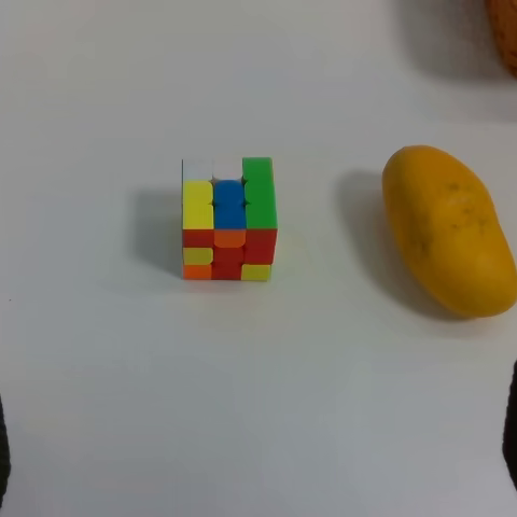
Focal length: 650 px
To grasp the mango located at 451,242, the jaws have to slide right.
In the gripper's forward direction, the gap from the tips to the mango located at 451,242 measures 19.8cm.
